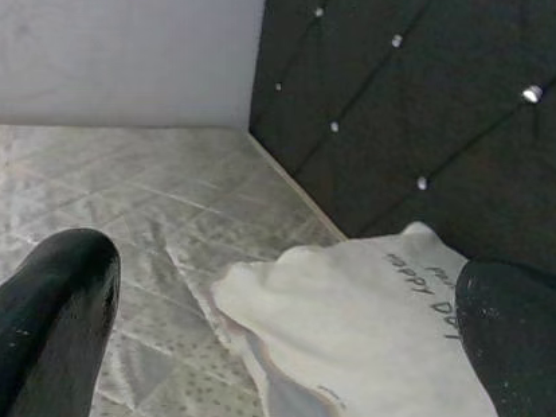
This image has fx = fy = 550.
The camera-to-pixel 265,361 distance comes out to 0.568 m.
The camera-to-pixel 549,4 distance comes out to 0.622 m.
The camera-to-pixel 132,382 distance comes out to 0.616 m.
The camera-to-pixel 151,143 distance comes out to 1.249 m.
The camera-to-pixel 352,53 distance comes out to 0.969 m.
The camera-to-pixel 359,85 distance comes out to 0.956 m.
